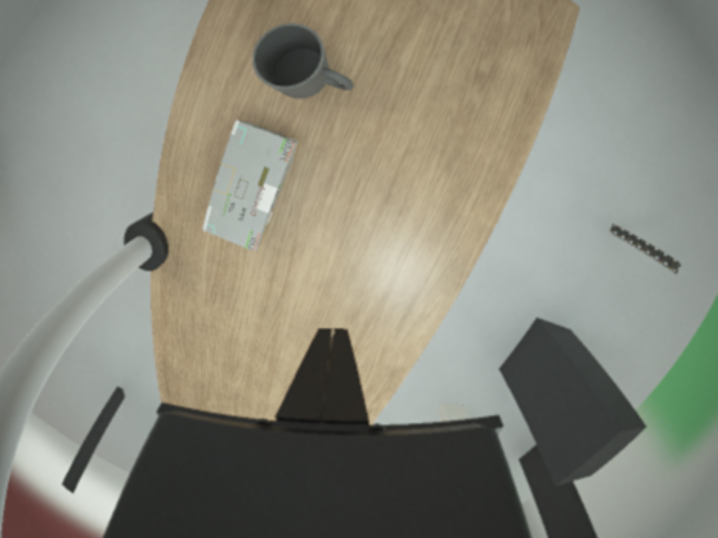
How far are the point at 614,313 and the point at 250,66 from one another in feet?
7.836

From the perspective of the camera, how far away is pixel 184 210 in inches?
15.85

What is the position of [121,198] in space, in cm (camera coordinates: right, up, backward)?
(-115.0, 34.4, -110.5)

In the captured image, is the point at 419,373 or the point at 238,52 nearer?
the point at 238,52

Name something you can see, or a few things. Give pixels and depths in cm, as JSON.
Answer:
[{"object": "mug", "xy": [295, 62], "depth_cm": 31.8}, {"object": "box", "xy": [249, 184], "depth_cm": 35.8}]

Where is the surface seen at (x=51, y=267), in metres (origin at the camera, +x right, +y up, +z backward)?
(-2.040, 0.012, -1.231)

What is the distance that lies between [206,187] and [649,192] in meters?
2.183

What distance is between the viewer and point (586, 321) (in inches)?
61.55

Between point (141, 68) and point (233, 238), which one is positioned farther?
point (141, 68)

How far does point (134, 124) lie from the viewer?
0.962 m

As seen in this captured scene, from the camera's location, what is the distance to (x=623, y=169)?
1120 mm

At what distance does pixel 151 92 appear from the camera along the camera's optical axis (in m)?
0.910

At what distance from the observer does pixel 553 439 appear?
1.067 metres

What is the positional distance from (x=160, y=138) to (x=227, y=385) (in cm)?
109.0

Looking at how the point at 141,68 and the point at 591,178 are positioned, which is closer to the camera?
the point at 141,68

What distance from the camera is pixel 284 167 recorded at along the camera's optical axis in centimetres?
35.2

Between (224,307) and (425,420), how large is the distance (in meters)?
1.848

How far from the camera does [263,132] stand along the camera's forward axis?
33.0cm
